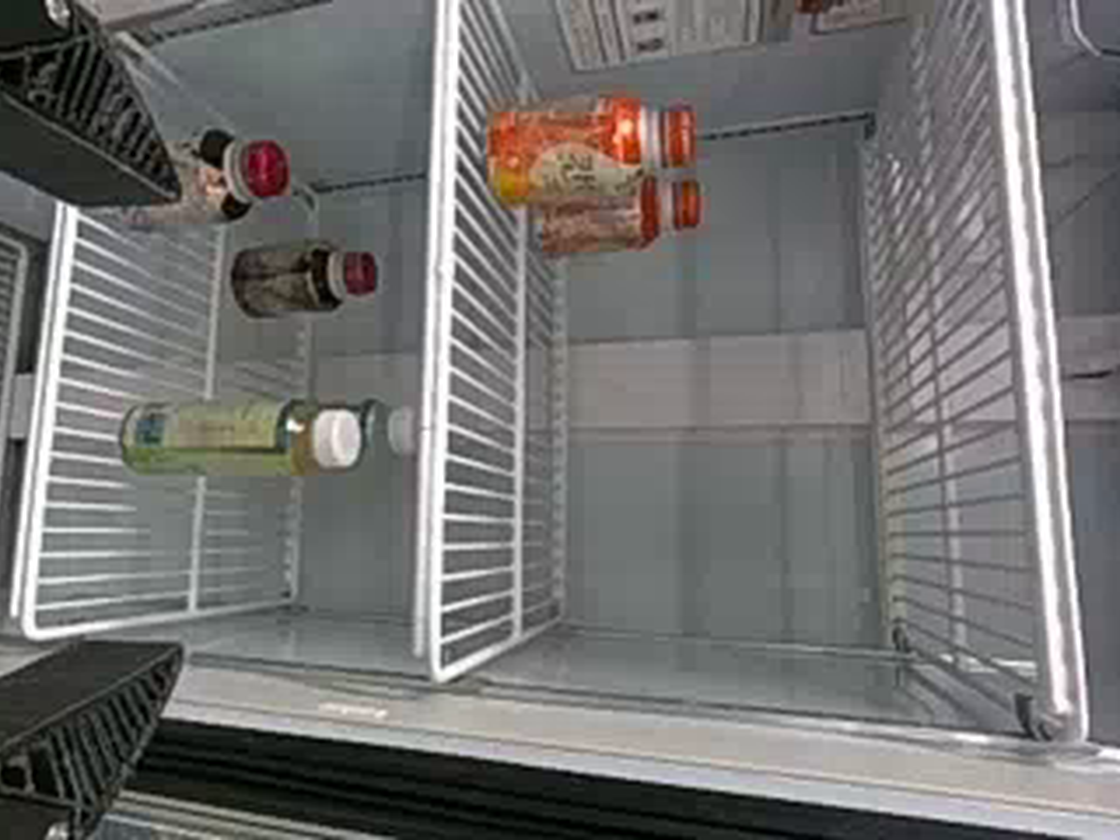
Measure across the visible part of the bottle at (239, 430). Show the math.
True span ≈ 5.0 cm
Opposite edges: (239, 404), (239, 474)
Span in pixels = 474 - 404 = 70 px
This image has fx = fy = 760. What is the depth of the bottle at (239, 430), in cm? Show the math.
Distance = focal length × true span / span in pixels = 760 × 5.0 / 70 = 54.3 cm
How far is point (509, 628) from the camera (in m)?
0.572
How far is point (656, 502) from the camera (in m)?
0.707
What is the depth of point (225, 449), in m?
0.537
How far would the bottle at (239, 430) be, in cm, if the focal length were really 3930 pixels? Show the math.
Distance = focal length × true span / span in pixels = 3930 × 5.0 / 70 = 280.7 cm
